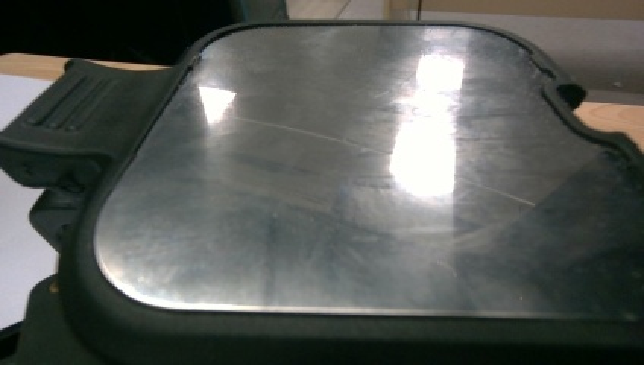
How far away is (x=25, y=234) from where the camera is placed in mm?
212

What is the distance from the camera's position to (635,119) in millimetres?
264

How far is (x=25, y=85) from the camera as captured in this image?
37.2cm
